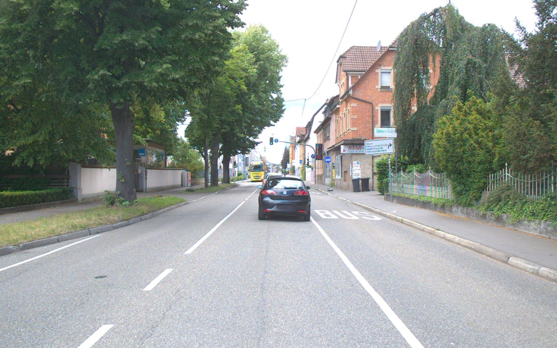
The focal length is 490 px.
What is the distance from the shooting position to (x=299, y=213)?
1533 cm

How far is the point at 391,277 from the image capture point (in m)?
7.35

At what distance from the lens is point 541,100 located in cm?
1170

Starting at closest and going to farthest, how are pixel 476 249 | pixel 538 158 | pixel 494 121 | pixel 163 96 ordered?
pixel 476 249 → pixel 538 158 → pixel 494 121 → pixel 163 96

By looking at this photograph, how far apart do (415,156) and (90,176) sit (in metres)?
20.5

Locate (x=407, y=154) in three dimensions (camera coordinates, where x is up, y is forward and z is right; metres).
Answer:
(1.22, 32.27, 8.59)

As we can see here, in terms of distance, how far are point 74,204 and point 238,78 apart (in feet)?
67.6

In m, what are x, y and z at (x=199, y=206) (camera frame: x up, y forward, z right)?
(-1.49, 23.06, -3.71)

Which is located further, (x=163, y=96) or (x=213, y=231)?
(x=163, y=96)

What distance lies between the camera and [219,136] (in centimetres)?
4833

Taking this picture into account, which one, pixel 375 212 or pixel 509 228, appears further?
pixel 375 212

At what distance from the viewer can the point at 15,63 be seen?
55.4ft

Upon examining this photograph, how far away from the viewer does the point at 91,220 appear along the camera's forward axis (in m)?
14.1

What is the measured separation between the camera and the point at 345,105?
143 feet

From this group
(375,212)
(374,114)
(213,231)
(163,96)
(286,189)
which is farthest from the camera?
(374,114)

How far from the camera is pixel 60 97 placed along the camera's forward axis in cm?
1857

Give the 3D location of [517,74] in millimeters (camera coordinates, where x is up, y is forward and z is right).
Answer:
(2544, 12957, 6419)

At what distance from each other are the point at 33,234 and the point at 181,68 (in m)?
7.50

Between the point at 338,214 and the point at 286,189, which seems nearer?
the point at 286,189

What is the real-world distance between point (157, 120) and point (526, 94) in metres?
25.6

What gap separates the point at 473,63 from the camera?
24.3m

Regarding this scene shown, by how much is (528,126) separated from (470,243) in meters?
3.38

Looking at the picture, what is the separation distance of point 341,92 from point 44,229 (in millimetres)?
36668
